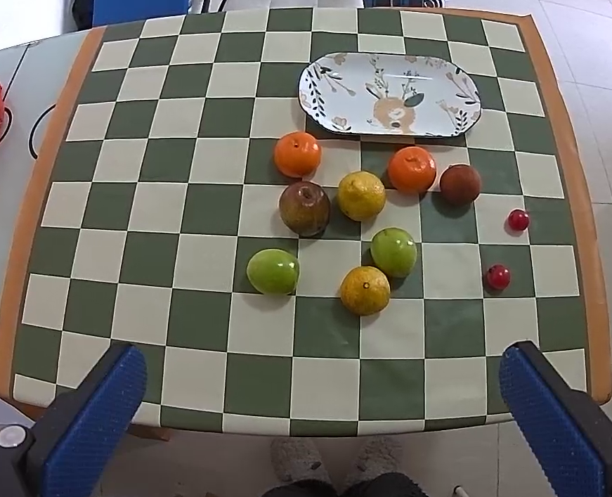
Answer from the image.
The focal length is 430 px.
camera depth of the spot at (38, 442) ... 2.8 inches
estimated 3D distance, the orange at (365, 290) to the spot at (406, 16) ... 20.5 inches
closer to viewer the orange at (365, 290) vs the plate at (391, 95) ... The orange
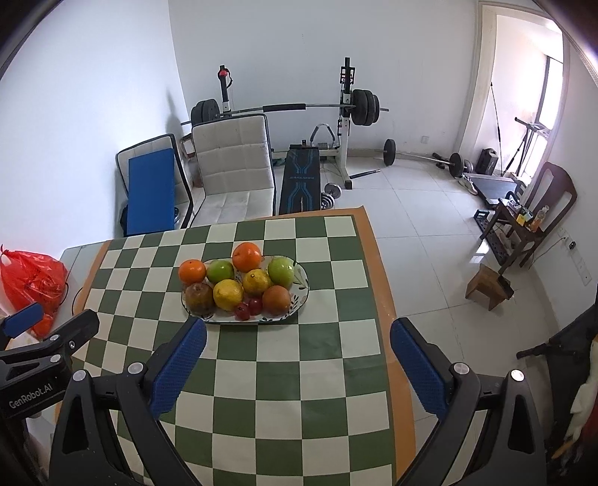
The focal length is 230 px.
camera depth of the green-and-white checkered mat at (269, 374) ... 14.9 inches
estimated 3D distance, the green-and-white checkered mat at (269, 374) to the white chair at (234, 164) ... 41.1 inches
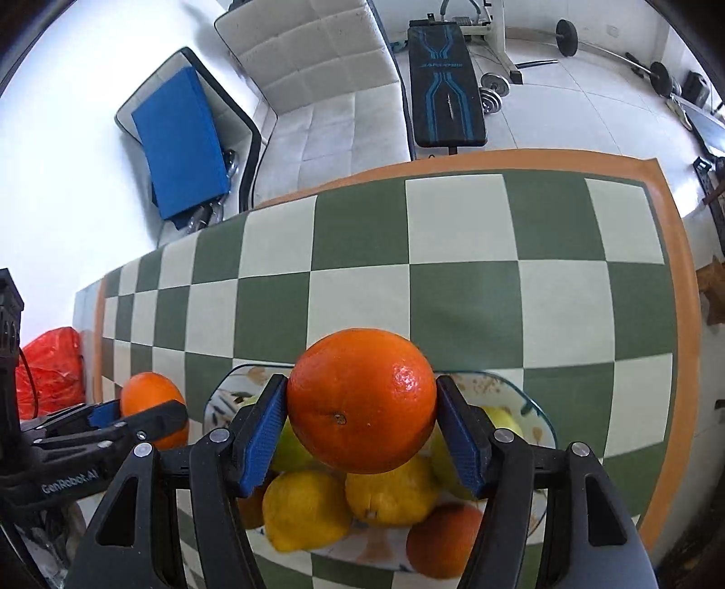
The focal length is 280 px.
camera depth of the white sofa at (317, 73) ... 22.4 inches
estimated 3D distance, the weight bench at (444, 91) to the spot at (162, 302) ... 47.4 inches
